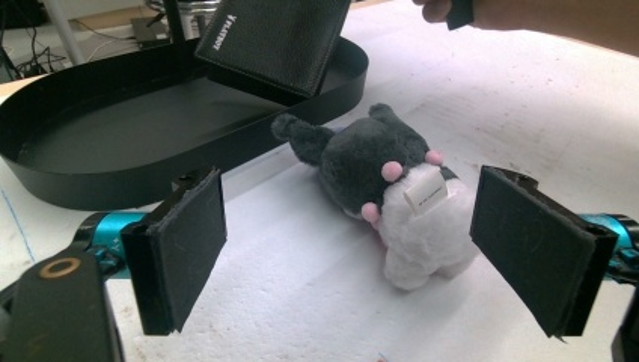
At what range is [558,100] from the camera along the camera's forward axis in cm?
34.0

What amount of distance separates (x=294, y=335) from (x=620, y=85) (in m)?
0.47

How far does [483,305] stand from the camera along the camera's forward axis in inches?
6.48

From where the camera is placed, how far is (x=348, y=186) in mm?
177

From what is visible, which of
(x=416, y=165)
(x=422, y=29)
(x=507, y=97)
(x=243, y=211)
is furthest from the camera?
(x=422, y=29)

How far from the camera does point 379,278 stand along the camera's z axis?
0.17 metres

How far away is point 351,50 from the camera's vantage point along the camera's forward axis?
1.104 feet

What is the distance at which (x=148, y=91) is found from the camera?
293 mm

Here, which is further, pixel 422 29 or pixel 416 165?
pixel 422 29

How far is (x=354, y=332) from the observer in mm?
150

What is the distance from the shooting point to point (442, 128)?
28.4 centimetres

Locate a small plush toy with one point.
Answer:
(400, 187)

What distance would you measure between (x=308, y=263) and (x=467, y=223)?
8.2 centimetres

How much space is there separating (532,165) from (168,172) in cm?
26.4

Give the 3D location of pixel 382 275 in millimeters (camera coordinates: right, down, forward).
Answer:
(33, 50, 173)

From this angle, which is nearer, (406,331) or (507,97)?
(406,331)

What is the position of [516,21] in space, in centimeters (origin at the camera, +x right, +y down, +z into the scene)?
(15.0, -12.2, 24.8)

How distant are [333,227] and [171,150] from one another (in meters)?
0.13
